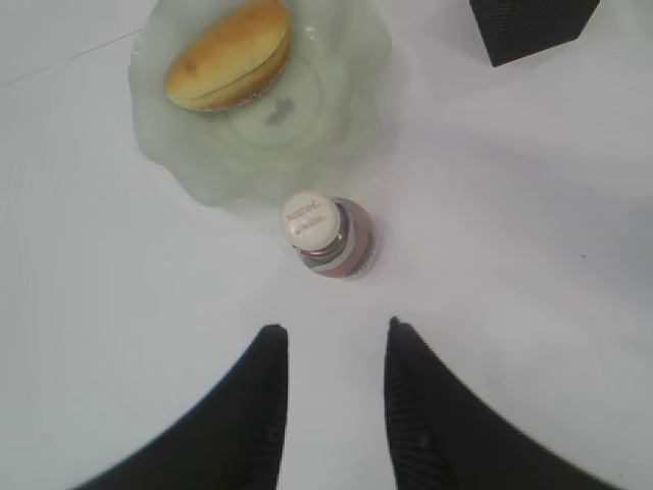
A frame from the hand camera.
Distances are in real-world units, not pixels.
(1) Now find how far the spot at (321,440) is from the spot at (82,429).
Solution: roughly 21.9 cm
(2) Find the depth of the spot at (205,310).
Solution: roughly 44.6 cm
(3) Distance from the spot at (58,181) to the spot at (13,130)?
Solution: roughly 7.7 cm
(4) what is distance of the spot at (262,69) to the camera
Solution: roughly 41.3 cm
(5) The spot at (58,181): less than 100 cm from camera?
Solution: yes
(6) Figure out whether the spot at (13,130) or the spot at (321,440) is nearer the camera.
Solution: the spot at (321,440)
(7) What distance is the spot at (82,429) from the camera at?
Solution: roughly 45.4 cm
